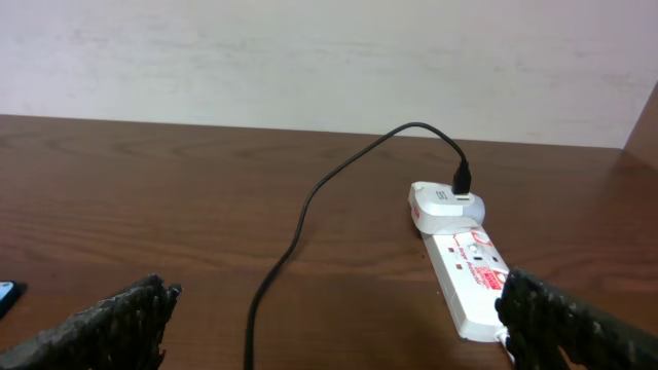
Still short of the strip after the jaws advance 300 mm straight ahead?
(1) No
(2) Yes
1
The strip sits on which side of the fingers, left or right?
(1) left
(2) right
2
